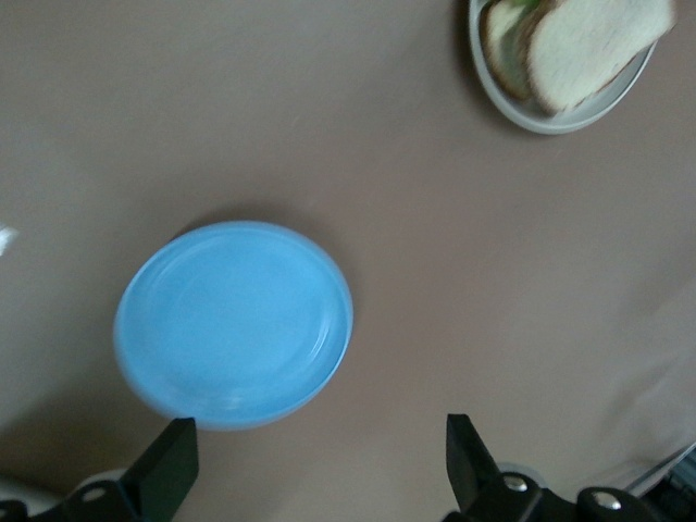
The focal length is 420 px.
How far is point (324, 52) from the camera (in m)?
0.338
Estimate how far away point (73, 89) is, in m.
0.299
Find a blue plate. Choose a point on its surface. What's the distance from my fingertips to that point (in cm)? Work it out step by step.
Where the fingertips would meet: pixel (325, 424), depth ≈ 16.4 cm
Blue plate: pixel (233, 326), depth ≈ 38.4 cm
Forward = object depth - fingertip depth = 38.4 - 16.4 = 22.0 cm
Right of the fingertips ≈ -9.8 cm
Down from the fingertips ≈ -0.6 cm
Straight-line distance = √(forward² + right² + down²) = √(22.0² + (-9.8)² + (-0.6)²) = 24.1 cm
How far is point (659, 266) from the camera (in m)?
0.527
